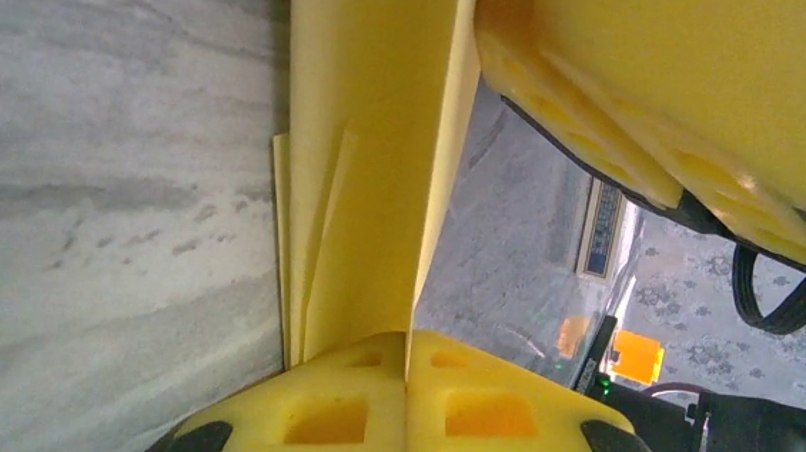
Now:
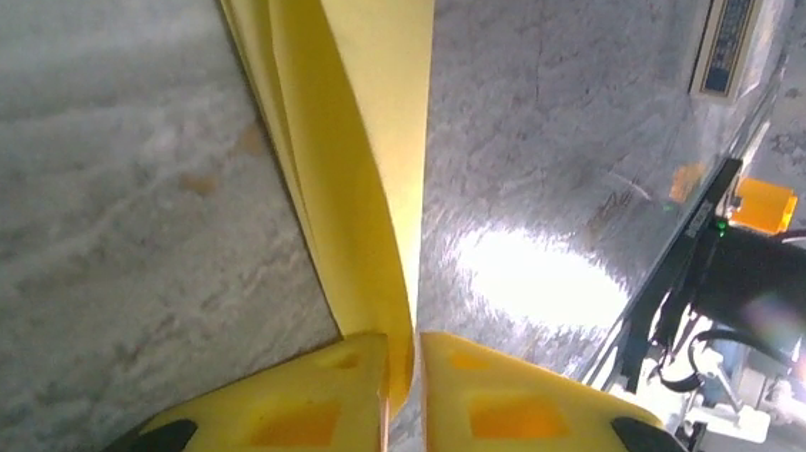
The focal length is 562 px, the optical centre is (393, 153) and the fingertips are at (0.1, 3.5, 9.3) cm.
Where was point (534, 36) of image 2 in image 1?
[470, 265]
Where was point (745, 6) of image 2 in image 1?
[614, 206]
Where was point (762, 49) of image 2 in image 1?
[628, 235]
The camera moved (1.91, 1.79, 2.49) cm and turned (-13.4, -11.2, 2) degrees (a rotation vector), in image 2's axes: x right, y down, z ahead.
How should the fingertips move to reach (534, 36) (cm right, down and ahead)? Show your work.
Match in image 1: (470, 265)
Lens distortion: small
Corrected for the turn = (470, 265) rotated by (13.4, 11.2, -2) degrees = (586, 129)
Parallax in y = 129 − 36 = 93 px
Pixels from centre = 129 − 153 = -24 px
Depth = (focal length × move down − pixels from centre × move ahead) / parallax = (562 × 1.79 − (-24) × 2.49) / 93 = (1005.98 − (-59.76)) / 93 = 1065.74 / 93 = 11.5 cm
Right of the camera = (x − centre x) × depth / focal length = (534 − 393) × 11.5 / 562 = 2.9 cm
Down from the camera = (y − centre y) × depth / focal length = (36 − 153) × 11.5 / 562 = -2.4 cm
From the fingertips = (right, down, depth) − fingertips = (2.9, -2.4, 11.5) − (0.1, 3.5, 9.3) = (2.8, -5.9, 2.2) cm
Between the fingers? no
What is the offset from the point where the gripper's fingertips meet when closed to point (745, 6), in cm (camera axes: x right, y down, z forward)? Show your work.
Match in image 1: (614, 206)
Lens distortion: small
Corrected for the turn = (614, 206) rotated by (13.4, 11.2, -2) degrees = (756, 61)
Parallax in y = 61 − 6 = 55 px
Pixels from centre = 61 − 153 = -92 px
Depth = (focal length × move down − pixels from centre × move ahead) / parallax = (562 × 1.79 − (-92) × 2.49) / 55 = (1005.98 − (-229.08)) / 55 = 1235.06 / 55 = 22.5 cm
Right of the camera ≈ 14.3 cm
Down from the camera ≈ -6.0 cm
From the fingertips = (right, down, depth) − fingertips = (14.3, -6.0, 22.5) − (0.1, 3.5, 9.3) = (14.2, -9.5, 13.2) cm
Between the fingers? no
